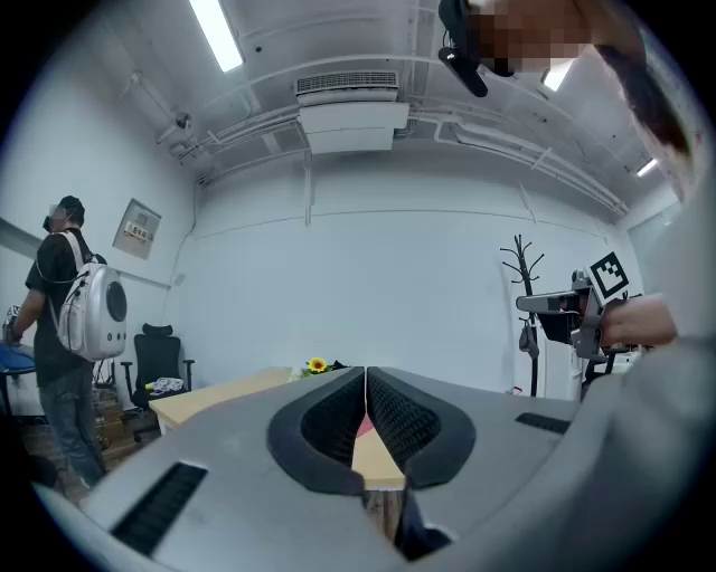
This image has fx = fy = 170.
Question: Please report the distance between the lens and the spot at pixel [274, 294]. (in metres) Return JSON.
Answer: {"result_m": 1.4}

Question: Does the spot at pixel [418, 238] fall at a range of less than 2m from the camera? Return JSON.
Answer: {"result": true}

Question: Measure the spot at pixel [262, 206] to the spot at pixel [418, 238], straight line. (in metres) Return JSON.
Answer: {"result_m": 1.6}

Question: Would you say the spot at pixel [284, 307] is behind the spot at pixel [310, 160], depth-wise, from the camera's view? Return JSON.
Answer: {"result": false}

Question: In three-dimensional space, how far apart are the spot at pixel [284, 307] and the spot at pixel [514, 242] in metres? Return JSON.
Answer: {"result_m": 2.3}

